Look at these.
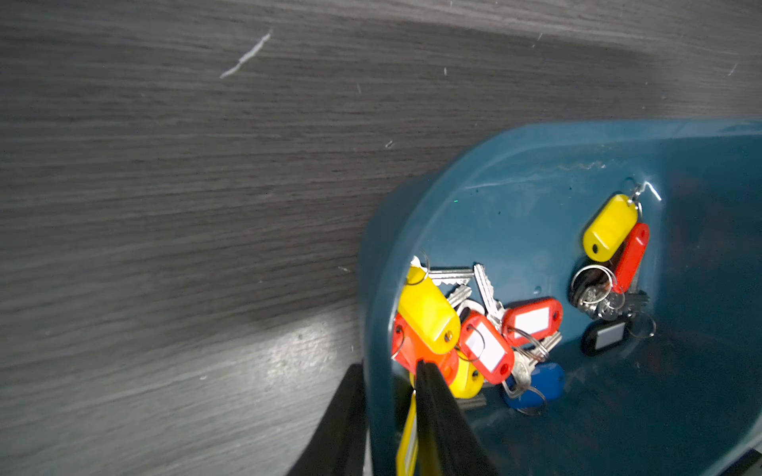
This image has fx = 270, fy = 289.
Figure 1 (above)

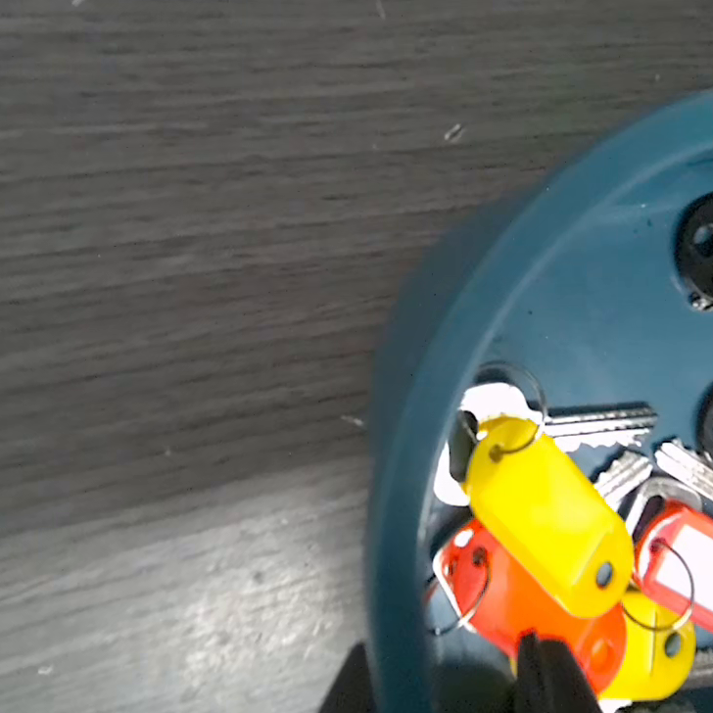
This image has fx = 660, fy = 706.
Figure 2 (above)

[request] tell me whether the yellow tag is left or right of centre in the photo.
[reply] Right.
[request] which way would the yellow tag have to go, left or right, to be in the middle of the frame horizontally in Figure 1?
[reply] Left.
